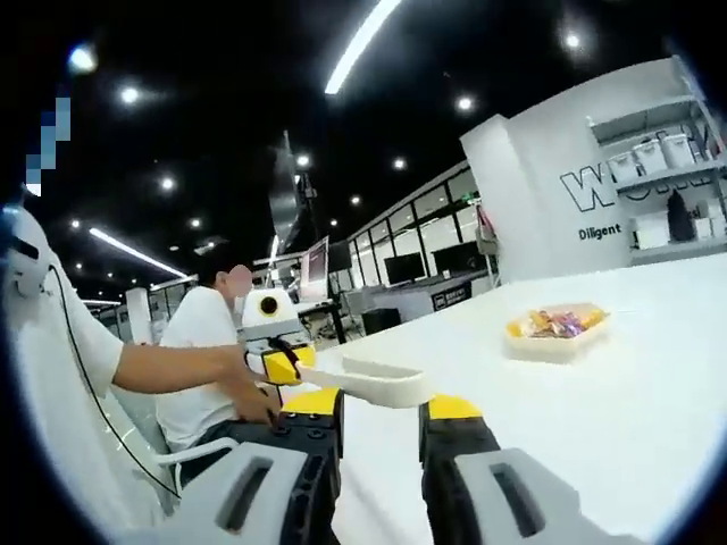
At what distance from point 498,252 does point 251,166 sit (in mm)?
3467

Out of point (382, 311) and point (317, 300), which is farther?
point (382, 311)

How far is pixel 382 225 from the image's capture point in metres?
4.626

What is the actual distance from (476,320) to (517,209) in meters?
2.354

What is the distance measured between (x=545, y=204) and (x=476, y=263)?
115.9 centimetres

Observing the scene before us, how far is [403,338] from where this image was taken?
640 millimetres

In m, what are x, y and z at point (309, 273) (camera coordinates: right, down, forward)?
(-0.292, -0.041, 1.028)

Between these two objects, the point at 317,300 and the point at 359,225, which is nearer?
the point at 317,300

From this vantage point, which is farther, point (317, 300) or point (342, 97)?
point (342, 97)

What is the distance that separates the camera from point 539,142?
71.44 inches

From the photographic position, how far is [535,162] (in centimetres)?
193.9

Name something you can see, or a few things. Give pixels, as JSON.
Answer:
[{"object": "clear plastic container", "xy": [557, 329]}, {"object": "white table", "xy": [636, 420]}]

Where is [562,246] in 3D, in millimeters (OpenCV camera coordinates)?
(1926, -366, 1899)

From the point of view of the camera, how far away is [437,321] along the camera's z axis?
2.408 feet

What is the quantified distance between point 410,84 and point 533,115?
1438mm

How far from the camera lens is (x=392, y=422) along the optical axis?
25.5 centimetres

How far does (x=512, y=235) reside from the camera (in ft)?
8.026

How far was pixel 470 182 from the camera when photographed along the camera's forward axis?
3.439 meters
